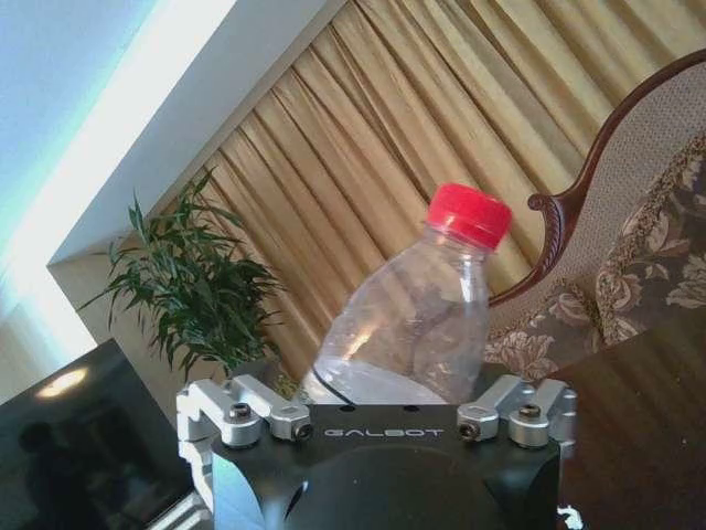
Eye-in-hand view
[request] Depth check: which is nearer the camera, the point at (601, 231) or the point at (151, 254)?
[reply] the point at (601, 231)
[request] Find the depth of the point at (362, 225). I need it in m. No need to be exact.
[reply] 2.5 m
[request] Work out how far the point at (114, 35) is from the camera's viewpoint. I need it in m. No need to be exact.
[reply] 1.8 m
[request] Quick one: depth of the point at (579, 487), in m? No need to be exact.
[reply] 0.4 m
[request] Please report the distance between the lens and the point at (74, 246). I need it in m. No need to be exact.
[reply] 2.6 m
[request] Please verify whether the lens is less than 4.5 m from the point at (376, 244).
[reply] yes
